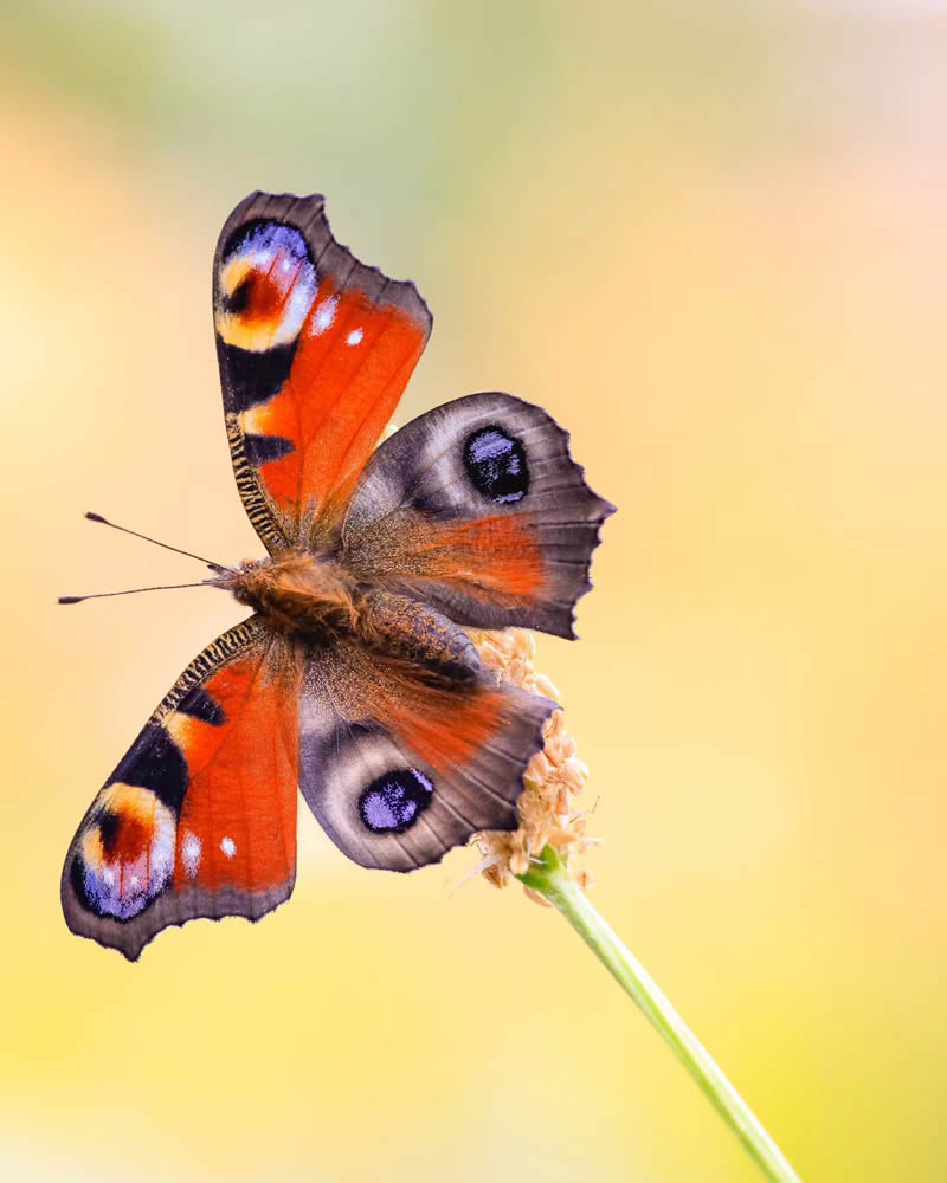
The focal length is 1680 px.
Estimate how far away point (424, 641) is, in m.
0.128
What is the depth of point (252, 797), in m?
0.129
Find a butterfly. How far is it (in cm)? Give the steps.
Position in the image: (340, 607)
Endpoints: (257, 915), (417, 293)
Apparent size = sqrt((417 - 257)**2 + (915 - 293)**2) = 642 px
Physical size ~ 5.1 cm
Depth = focal length * physical size / apparent size = 1680 * 5.1 / 642 = 13.3 cm
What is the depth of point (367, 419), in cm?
13.6
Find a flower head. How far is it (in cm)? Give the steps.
Position in the image: (539, 780)
Endpoints: (520, 628), (543, 903)
Apparent size = sqrt((543 - 520)**2 + (903 - 628)**2) = 276 px
Physical size ~ 2.0 cm
Depth = focal length * physical size / apparent size = 1680 * 2.0 / 276 = 12.2 cm
